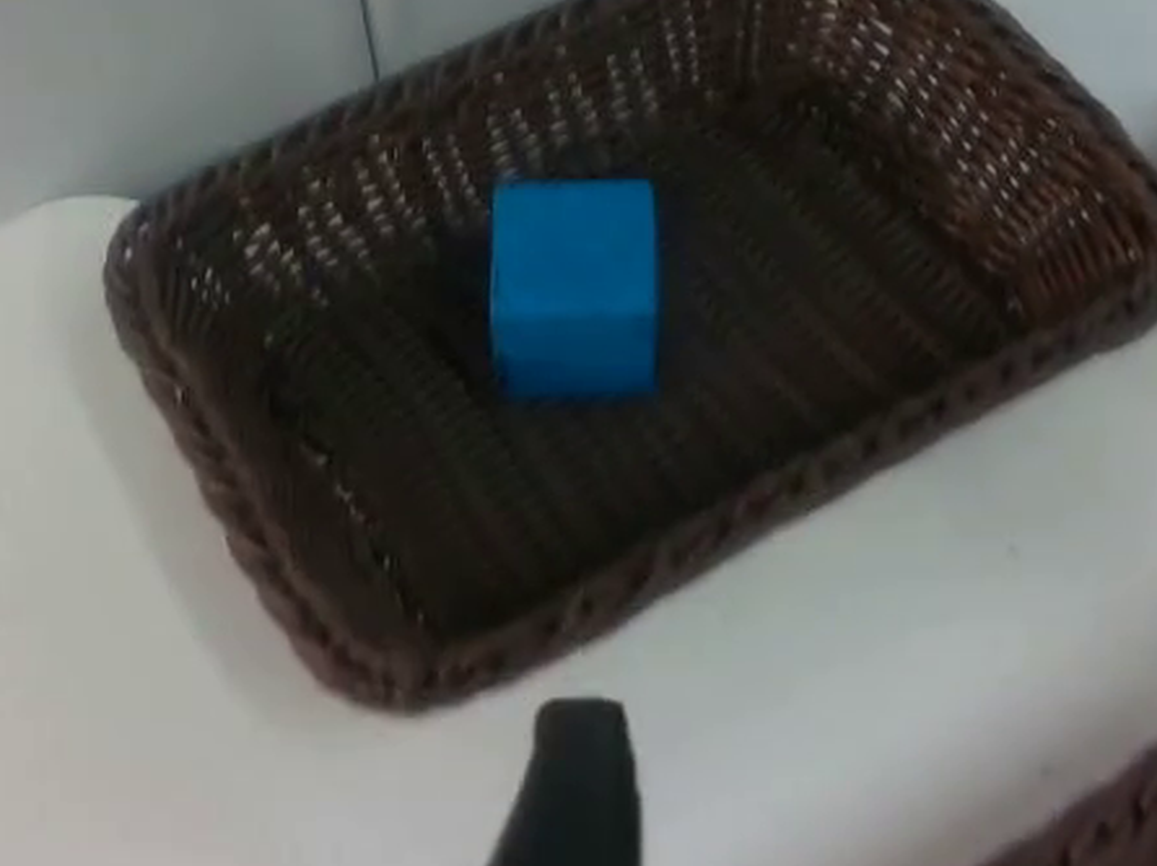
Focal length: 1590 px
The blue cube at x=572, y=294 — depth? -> 46.6 centimeters.
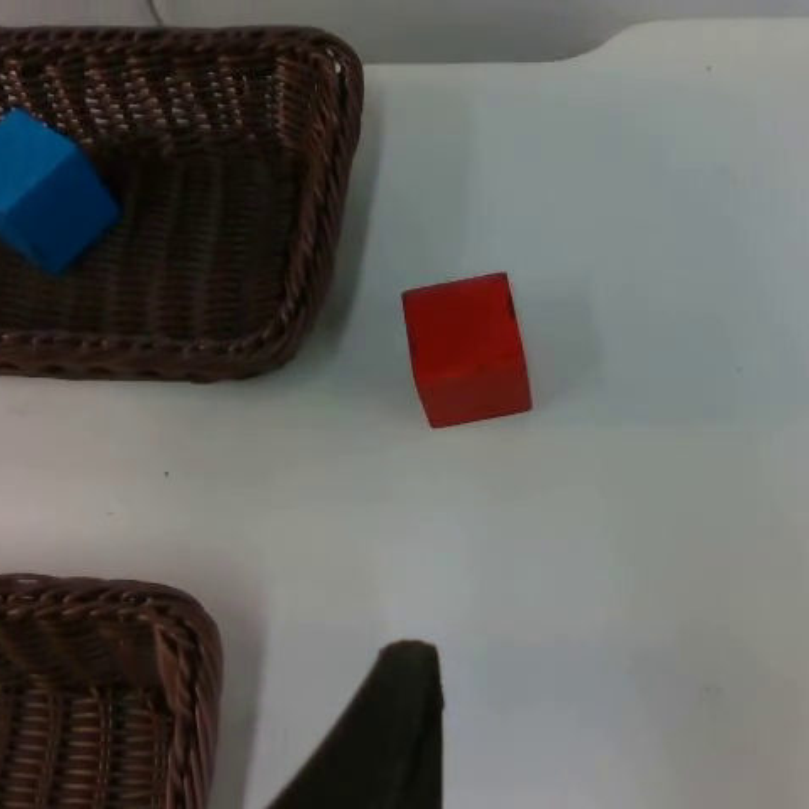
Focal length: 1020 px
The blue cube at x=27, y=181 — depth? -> 48.8 centimeters.
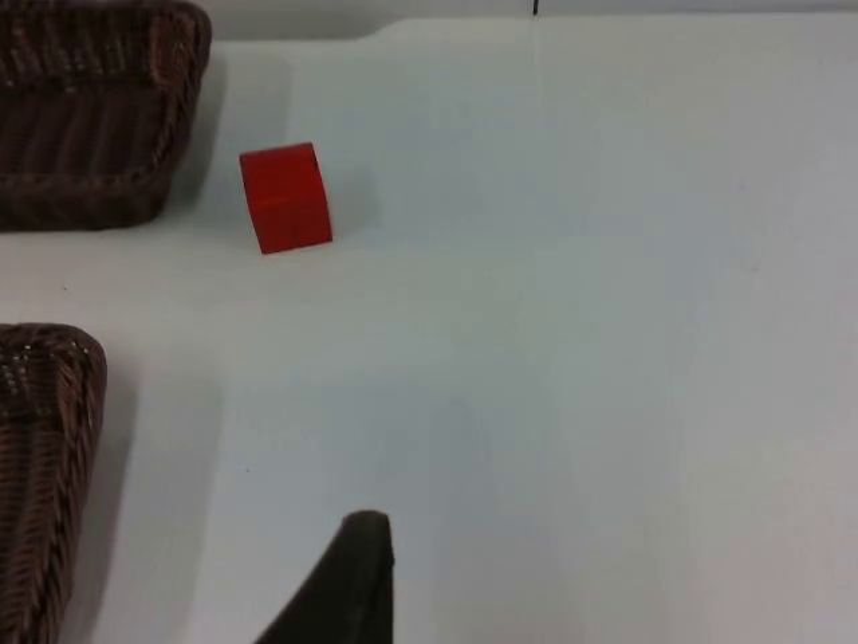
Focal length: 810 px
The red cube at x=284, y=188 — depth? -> 51.9 centimeters.
